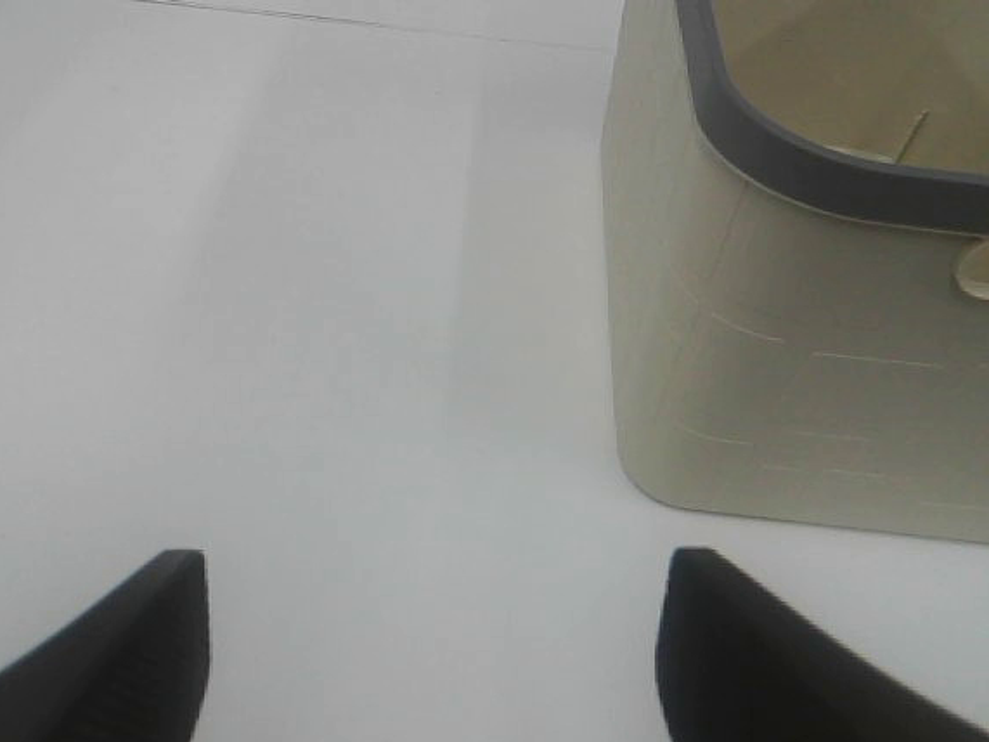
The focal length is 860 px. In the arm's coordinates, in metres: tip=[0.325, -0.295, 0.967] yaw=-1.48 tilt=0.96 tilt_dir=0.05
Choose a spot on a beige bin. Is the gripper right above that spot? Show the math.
Beige bin: pixel (782, 384)
Going straight down, the gripper lands: below the picture
Offset right in the picture ≈ 0.142 m
Offset up in the picture ≈ 0.139 m
Picture right, in the arm's axes = (cos(yaw), sin(yaw)) = (cos(-1.48), sin(-1.48)) = (0.091, -0.996)
Picture up, in the arm's axes = (-sin(yaw), cos(yaw)) = (0.996, 0.091)
Move = offset right × picture right + offset up × picture up = 0.142 × (0.091, -0.996) + 0.139 × (0.996, 0.091) = (0.151, -0.129) m
Target = tip + move = (0.325, -0.295) + (0.151, -0.129) = (0.476, -0.424) m
Length of the move = √(0.151² + (-0.129)²) = 0.199 m
Lined up (within 0.02 m)? 0.199 ≥ 0.02, so no
